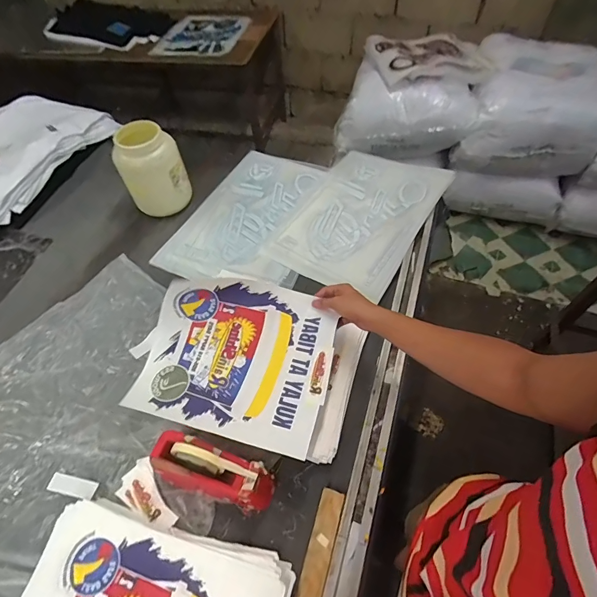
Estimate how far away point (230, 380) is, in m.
0.673
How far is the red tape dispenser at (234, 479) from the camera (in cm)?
65.1
